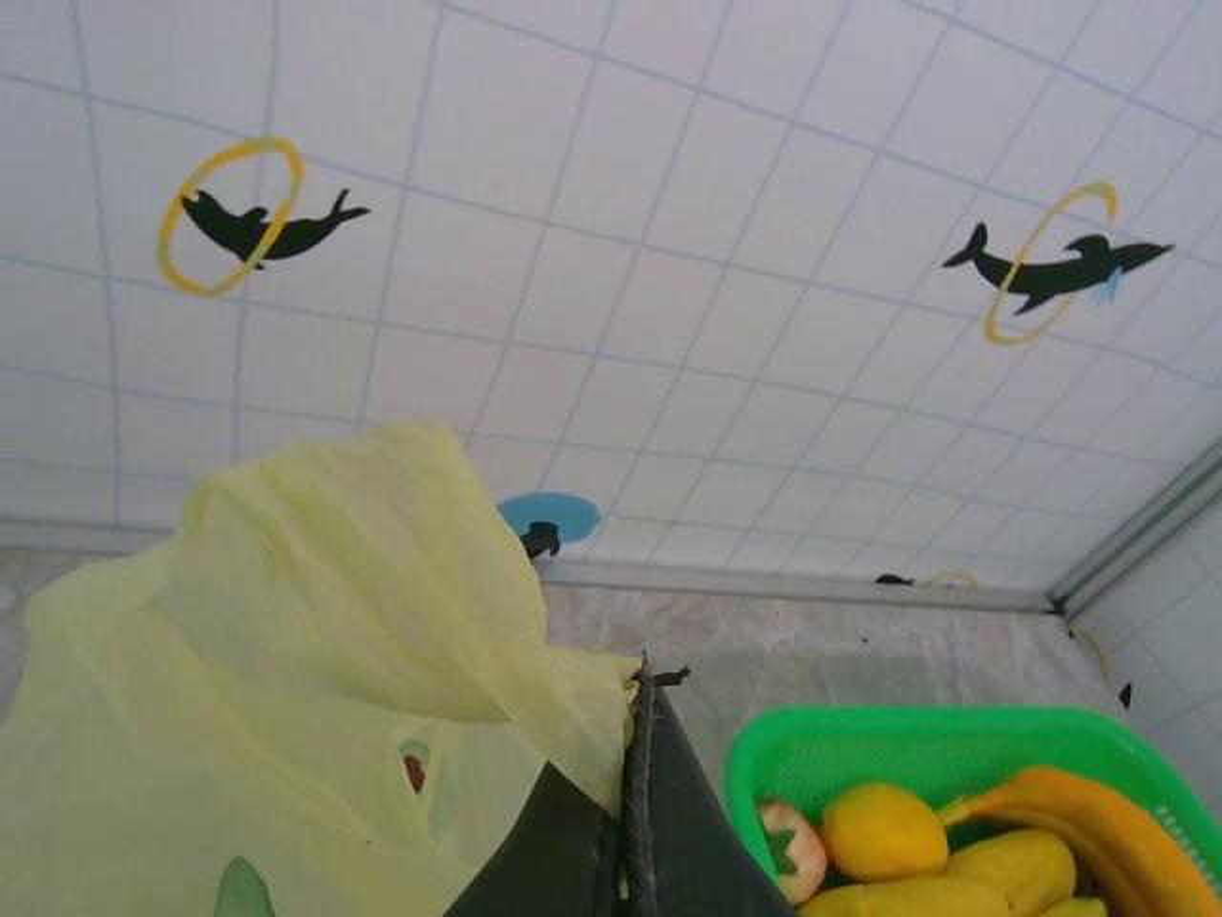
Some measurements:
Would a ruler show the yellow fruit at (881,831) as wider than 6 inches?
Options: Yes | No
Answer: No
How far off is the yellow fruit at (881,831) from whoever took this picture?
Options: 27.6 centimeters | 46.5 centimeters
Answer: 46.5 centimeters
